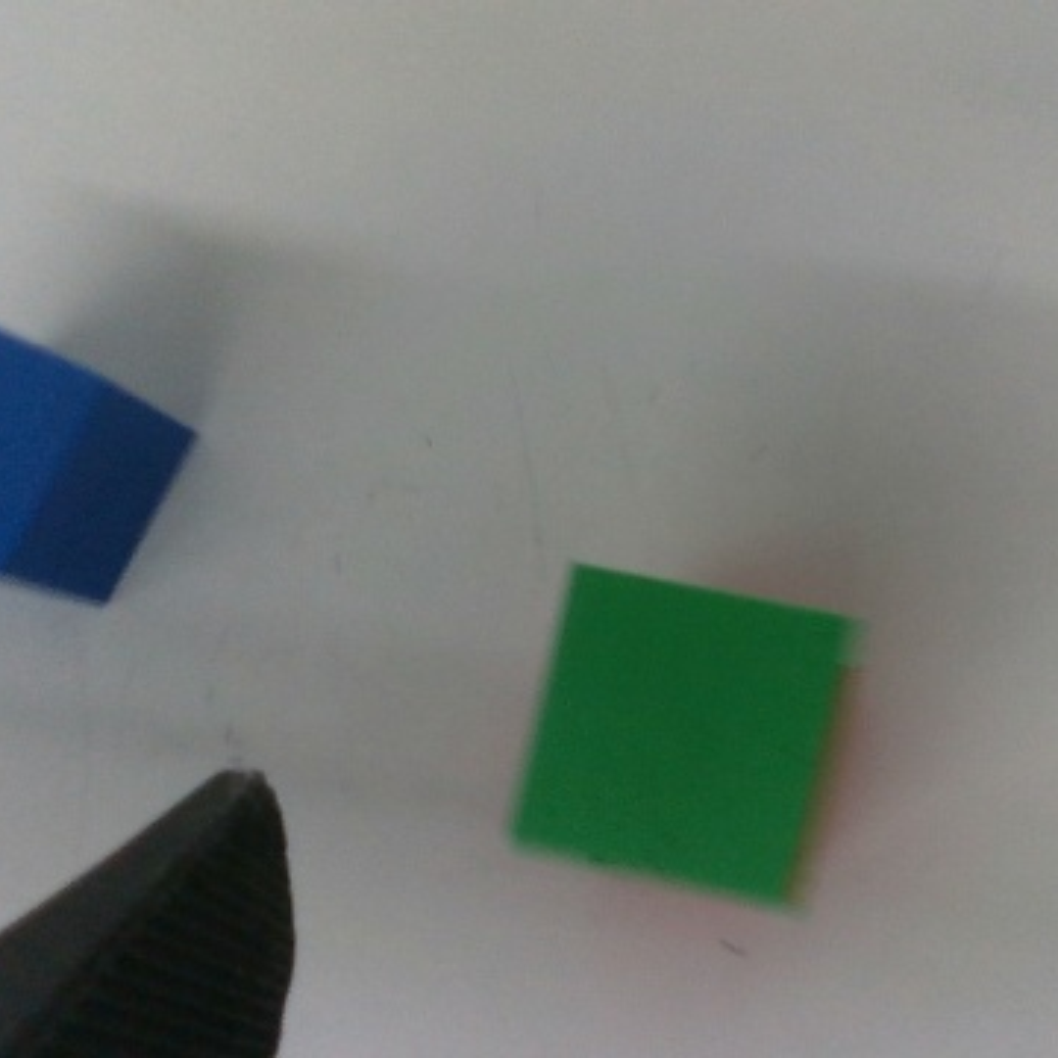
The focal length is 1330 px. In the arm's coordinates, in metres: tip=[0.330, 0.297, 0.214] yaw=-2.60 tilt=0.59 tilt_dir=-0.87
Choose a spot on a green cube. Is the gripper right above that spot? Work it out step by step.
Green cube: at (692, 692)
Spot straight below the gripper: (724, 863)
Gap right in the picture ~ -0.005 m
Gap up in the picture ~ 0.028 m
Picture right, in the arm's axes = (cos(yaw), sin(yaw)) = (cos(-2.60), sin(-2.60)) = (-0.857, -0.516)
Picture up, in the arm's axes = (-sin(yaw), cos(yaw)) = (0.516, -0.857)
Move = gap right * picture right + gap up * picture up = -0.005 * (-0.857, -0.516) + 0.028 * (0.516, -0.857) = (0.019, -0.021) m
New position = tip + move = (0.330, 0.297) + (0.019, -0.021) = (0.349, 0.276) m
Length of the move = sqrt(0.019**2 + (-0.021)**2) = 0.028 m
Lined up (within 0.02 m)? 0.028 >= 0.02, so no
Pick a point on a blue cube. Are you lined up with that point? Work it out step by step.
Blue cube: at (1, 451)
Spot straight below the gripper: (724, 863)
Gap right in the picture ~ -0.158 m
Gap up in the picture ~ 0.086 m
Picture right, in the arm's axes = (cos(yaw), sin(yaw)) = (cos(-2.60), sin(-2.60)) = (-0.857, -0.516)
Picture up, in the arm's axes = (-sin(yaw), cos(yaw)) = (0.516, -0.857)
Move = gap right * picture right + gap up * picture up = -0.158 * (-0.857, -0.516) + 0.086 * (0.516, -0.857) = (0.180, 0.008) m
New position = tip + move = (0.330, 0.297) + (0.180, 0.008) = (0.510, 0.305) m
Length of the move = sqrt(0.180**2 + 0.008**2) = 0.180 m
Lined up (within 0.02 m)? 0.180 >= 0.02, so no
